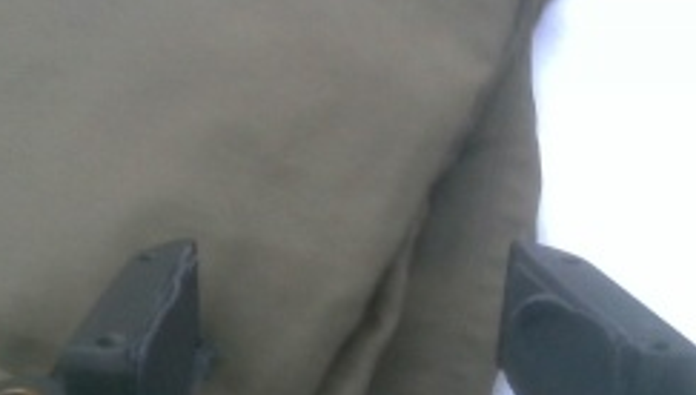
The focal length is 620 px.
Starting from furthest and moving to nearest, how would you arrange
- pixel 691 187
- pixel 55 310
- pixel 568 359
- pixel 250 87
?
pixel 691 187
pixel 250 87
pixel 55 310
pixel 568 359

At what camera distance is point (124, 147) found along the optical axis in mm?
124

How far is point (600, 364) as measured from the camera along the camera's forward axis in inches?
2.88

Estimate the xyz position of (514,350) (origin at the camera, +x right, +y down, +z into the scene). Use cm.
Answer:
(2.3, 2.2, 9.0)

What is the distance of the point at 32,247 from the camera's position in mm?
110

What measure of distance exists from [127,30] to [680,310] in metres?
0.14

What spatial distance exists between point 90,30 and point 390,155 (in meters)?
0.08

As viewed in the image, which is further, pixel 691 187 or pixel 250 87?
pixel 691 187

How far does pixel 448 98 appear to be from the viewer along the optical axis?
0.413 feet

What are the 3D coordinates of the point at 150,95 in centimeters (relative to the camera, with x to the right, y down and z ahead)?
(-4.2, -2.2, 13.1)

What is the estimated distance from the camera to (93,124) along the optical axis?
128 mm

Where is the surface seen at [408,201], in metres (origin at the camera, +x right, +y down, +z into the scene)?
(0.011, 0.001, 0.114)

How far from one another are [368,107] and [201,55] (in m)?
0.04

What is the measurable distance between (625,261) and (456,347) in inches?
2.33

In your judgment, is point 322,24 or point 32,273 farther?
point 322,24

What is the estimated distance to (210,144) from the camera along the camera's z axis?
0.12 metres

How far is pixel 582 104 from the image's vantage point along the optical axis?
0.17m

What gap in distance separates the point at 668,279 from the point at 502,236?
4.8cm

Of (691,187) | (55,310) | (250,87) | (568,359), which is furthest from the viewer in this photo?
(691,187)

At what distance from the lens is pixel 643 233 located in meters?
0.16

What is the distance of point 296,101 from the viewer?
0.409 feet

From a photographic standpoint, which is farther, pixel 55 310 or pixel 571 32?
pixel 571 32
